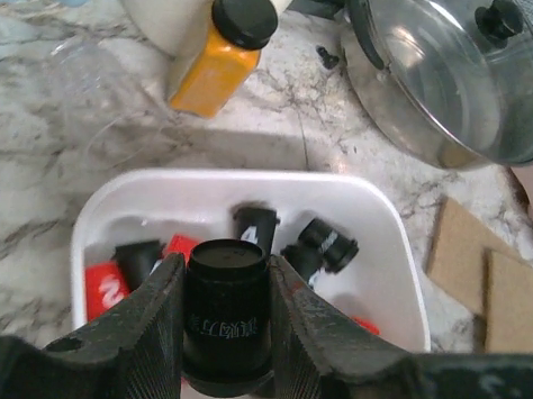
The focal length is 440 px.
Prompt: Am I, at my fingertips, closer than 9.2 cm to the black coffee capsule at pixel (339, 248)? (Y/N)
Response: N

